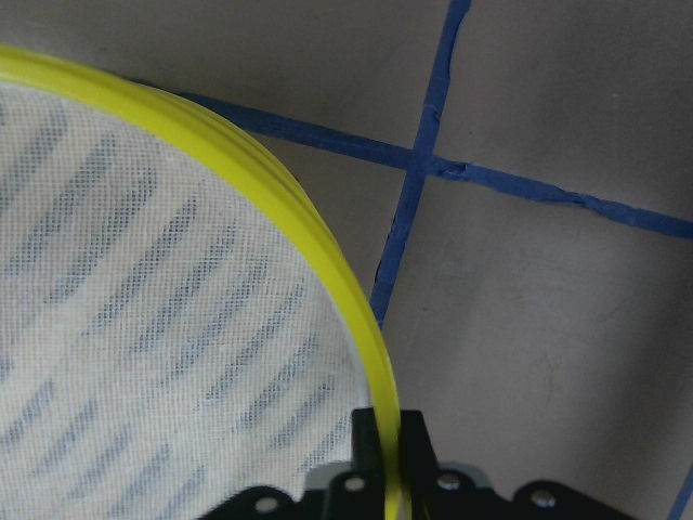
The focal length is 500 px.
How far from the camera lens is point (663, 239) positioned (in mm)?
273

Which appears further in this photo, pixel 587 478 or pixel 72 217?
pixel 587 478

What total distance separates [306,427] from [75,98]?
0.367 ft

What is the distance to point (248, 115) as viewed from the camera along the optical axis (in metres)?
0.222

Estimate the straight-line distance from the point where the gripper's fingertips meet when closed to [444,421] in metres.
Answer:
0.131

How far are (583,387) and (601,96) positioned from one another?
15.9 cm

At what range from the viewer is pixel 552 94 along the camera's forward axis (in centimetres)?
24.2

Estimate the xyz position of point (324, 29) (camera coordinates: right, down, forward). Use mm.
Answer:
(-11, -100, 218)

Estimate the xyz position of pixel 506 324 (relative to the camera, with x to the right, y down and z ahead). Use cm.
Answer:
(8.4, 3.5, 27.0)

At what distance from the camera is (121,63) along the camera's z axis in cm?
20.9

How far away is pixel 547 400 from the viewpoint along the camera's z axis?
11.32 inches

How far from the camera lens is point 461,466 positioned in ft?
0.394

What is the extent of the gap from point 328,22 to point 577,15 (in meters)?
0.117

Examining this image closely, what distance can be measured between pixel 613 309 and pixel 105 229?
0.258 meters

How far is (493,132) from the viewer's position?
0.242 m

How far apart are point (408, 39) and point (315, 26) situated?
0.042 metres

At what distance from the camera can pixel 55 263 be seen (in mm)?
144

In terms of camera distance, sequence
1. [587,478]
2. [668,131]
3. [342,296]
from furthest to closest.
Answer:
[587,478]
[668,131]
[342,296]

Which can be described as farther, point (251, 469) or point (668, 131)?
point (668, 131)

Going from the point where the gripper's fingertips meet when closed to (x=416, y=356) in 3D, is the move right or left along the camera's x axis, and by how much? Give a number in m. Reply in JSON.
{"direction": "right", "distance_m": 0.024}

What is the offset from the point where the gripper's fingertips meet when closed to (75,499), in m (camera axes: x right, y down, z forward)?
(-0.100, 0.020, 0.002)

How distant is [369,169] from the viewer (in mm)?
237

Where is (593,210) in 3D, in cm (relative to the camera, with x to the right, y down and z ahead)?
(12.7, -2.6, 26.2)

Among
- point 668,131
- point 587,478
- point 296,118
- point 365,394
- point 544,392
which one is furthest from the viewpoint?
point 587,478

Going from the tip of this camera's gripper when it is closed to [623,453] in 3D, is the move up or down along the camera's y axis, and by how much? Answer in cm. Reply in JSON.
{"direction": "down", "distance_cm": 6.1}

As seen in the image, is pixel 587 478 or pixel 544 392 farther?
pixel 587 478

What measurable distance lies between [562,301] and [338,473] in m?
0.197
